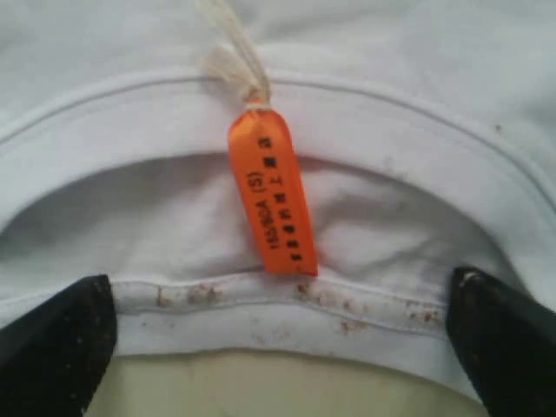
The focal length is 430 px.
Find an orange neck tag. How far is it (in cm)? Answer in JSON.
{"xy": [265, 165], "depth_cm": 9.7}
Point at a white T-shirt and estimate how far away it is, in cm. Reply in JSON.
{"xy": [415, 104], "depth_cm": 10.2}
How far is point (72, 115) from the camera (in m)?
0.104
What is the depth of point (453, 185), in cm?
10.5
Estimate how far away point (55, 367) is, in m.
0.091
